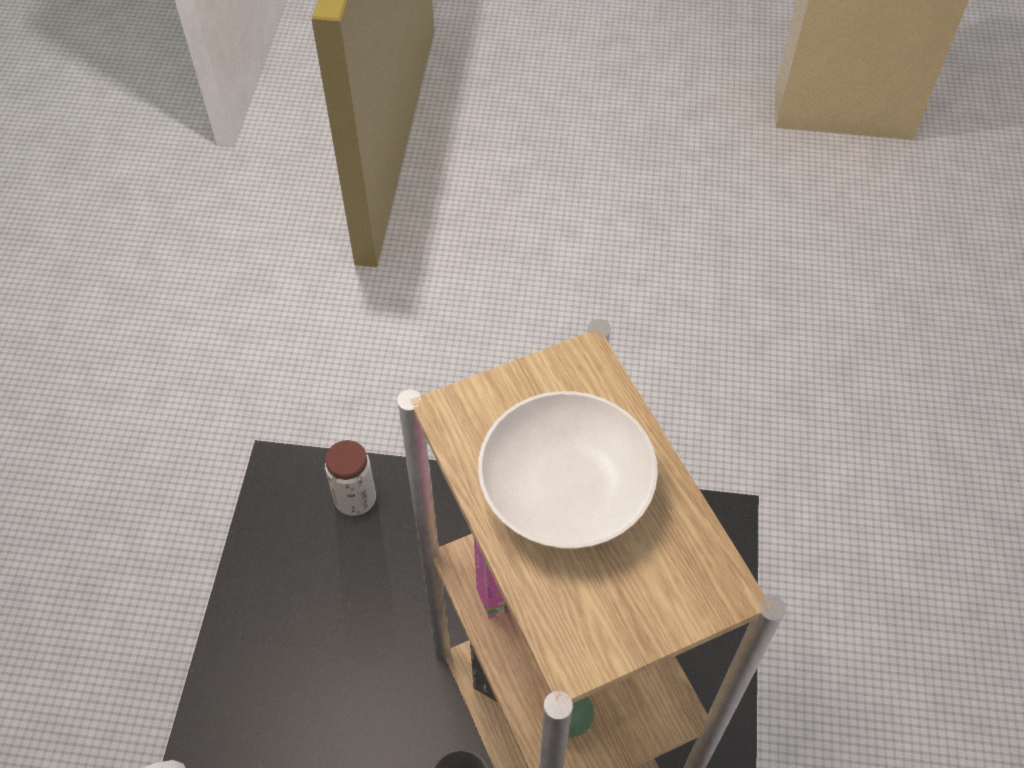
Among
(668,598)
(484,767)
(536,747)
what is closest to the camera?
(668,598)

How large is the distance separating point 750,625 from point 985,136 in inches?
103.18

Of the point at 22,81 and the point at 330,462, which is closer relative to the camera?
the point at 330,462

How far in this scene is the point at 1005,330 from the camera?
2808mm

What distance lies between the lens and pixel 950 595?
7.965 feet

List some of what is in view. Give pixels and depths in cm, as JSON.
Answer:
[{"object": "bowl", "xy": [567, 469], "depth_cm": 99.5}]

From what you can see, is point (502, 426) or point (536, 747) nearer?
point (502, 426)

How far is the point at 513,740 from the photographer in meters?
1.50

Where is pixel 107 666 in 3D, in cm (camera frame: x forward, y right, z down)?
(233.9, -81.8, 57.1)

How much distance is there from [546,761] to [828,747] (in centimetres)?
145.3

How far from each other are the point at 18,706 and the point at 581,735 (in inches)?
61.06

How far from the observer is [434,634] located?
4.884 ft

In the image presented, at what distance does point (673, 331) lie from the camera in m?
2.81

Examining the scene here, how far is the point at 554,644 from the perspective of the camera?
2.992 ft

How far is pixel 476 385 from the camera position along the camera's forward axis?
104.7 centimetres

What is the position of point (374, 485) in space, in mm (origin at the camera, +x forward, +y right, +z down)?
(1688, -201, 148)

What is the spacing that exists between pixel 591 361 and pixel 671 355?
173.2 cm

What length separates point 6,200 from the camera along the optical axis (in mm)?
3035
